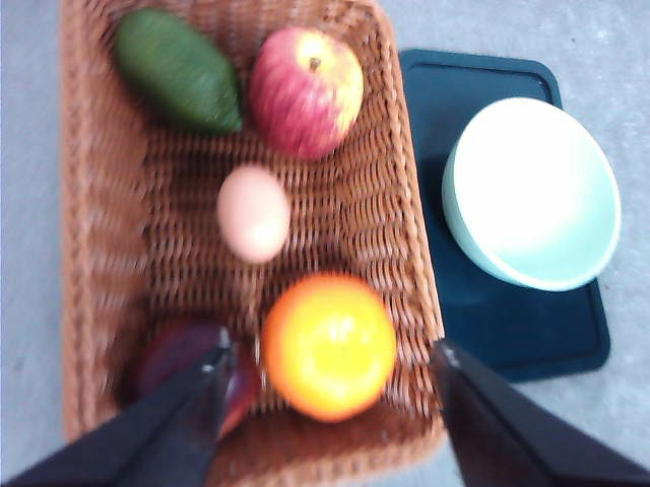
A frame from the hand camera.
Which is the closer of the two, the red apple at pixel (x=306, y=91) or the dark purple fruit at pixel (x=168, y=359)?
The dark purple fruit.
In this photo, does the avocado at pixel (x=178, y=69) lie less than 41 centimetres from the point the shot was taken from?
Yes.
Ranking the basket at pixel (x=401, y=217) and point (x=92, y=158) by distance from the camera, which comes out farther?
The basket at pixel (x=401, y=217).
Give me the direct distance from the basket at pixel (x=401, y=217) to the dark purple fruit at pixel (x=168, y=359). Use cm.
15.7 centimetres.
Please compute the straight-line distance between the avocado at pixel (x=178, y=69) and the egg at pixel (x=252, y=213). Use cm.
8.9 centimetres.
